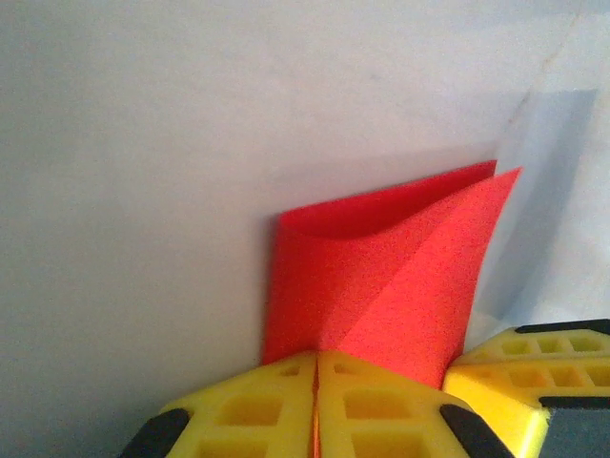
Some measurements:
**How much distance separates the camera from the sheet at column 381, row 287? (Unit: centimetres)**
10.2 centimetres

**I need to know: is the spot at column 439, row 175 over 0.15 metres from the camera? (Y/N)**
N

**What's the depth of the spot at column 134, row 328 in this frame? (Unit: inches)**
2.4 inches

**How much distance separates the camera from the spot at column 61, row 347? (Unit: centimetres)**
5.4 centimetres

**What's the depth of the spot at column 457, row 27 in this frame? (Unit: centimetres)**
9.2 centimetres

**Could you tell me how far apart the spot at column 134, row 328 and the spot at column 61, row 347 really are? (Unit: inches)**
0.4 inches

